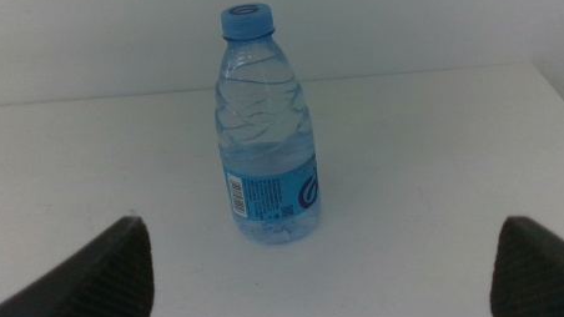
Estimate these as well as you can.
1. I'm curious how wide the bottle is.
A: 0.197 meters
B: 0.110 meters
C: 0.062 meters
C
